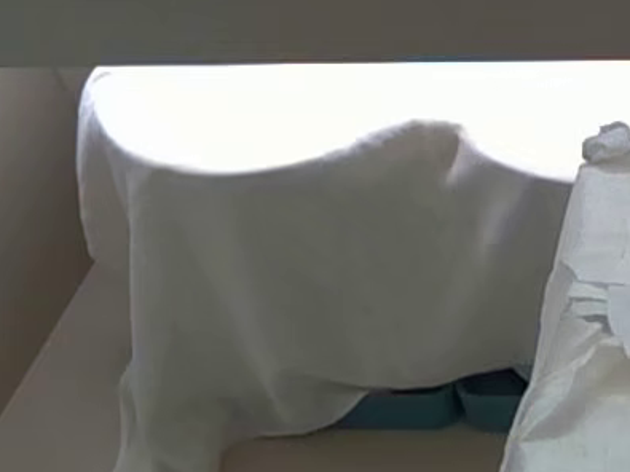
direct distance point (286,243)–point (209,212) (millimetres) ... 53
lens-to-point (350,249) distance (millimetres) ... 719
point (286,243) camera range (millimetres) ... 726
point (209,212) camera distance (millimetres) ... 730
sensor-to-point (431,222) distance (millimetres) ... 691
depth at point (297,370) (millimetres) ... 783
